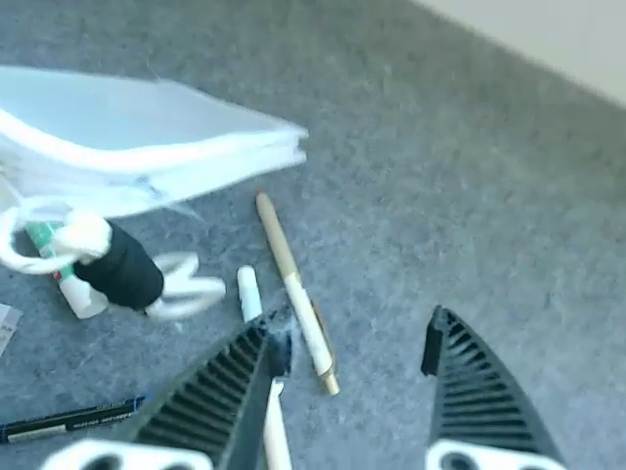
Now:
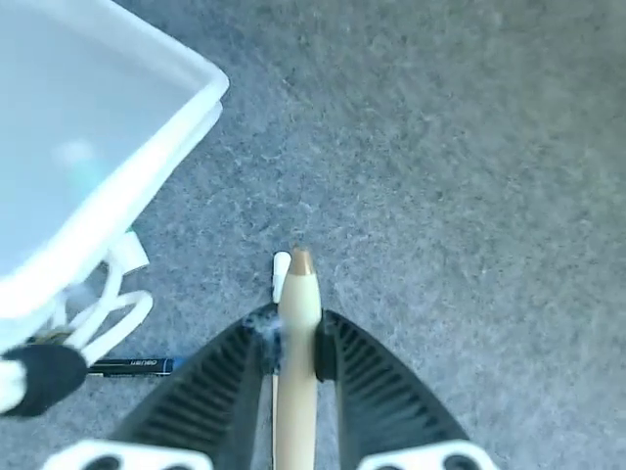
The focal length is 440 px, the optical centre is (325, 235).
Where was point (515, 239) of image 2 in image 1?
[459, 223]
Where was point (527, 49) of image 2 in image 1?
[418, 82]
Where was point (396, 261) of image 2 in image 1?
[356, 261]
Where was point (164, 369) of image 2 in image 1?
[135, 408]
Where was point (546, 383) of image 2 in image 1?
[536, 351]
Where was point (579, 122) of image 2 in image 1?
[478, 126]
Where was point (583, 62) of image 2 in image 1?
[465, 84]
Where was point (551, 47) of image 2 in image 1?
[436, 78]
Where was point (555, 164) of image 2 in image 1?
[470, 158]
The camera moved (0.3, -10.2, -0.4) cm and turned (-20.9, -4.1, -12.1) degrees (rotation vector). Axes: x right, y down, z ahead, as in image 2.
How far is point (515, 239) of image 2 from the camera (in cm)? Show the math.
Match in image 1: (459, 223)
Lens distortion: small
With the camera's turn undone = (459, 223) rotated by (20.9, 4.1, 12.1) degrees = (523, 88)
Disparity in y = 88 - 239 = -151 px
Pixels from centre = 88 - 235 = -147 px
Depth = (focal length * move down - pixels from centre * move ahead) / disparity = (440 * (-10.2) - (-147) * (-0.4)) / (-151) = (-4488 - 58.8) / (-151) = -4546.8 / (-151) = 30.1 cm
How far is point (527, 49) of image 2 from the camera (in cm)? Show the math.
Match in image 1: (418, 82)
Lens distortion: small
With the camera's turn undone = (418, 82) rotated by (20.9, 4.1, 12.1) degrees = (534, -105)
Disparity in y = -105 - 49 = -154 px
Pixels from centre = -105 - 235 = -340 px
Depth = (focal length * move down - pixels from centre * move ahead) / disparity = (440 * (-10.2) - (-340) * (-0.4)) / (-154) = (-4488 - 136) / (-154) = -4624 / (-154) = 30.0 cm
